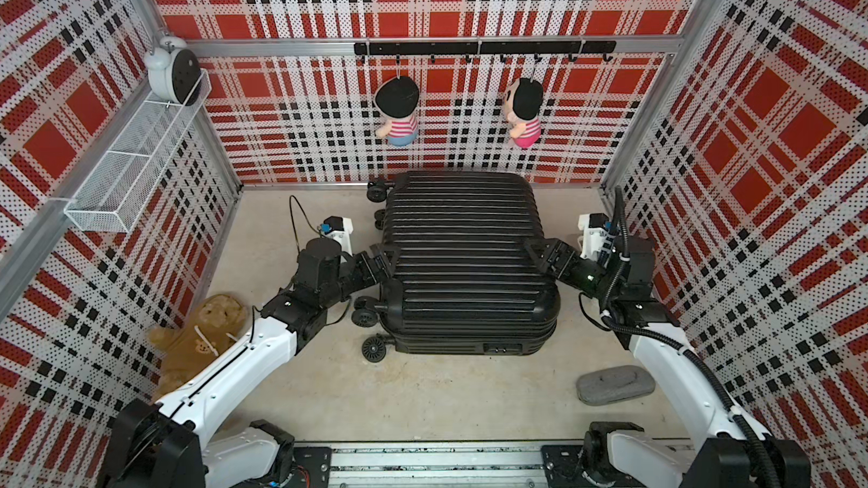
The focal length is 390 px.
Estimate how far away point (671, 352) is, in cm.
52.2
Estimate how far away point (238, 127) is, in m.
1.108
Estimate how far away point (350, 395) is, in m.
0.841
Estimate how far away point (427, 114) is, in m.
1.107
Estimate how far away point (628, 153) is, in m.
1.138
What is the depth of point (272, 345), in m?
0.532
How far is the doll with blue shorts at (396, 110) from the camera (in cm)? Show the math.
Real size ≈ 9.8 cm
Edges: (376, 110), (416, 110)
Apparent size = 416 - 376 = 40 px
Depth = focal length · real size / apparent size = 390 · 9.8 / 40 = 95.6 cm
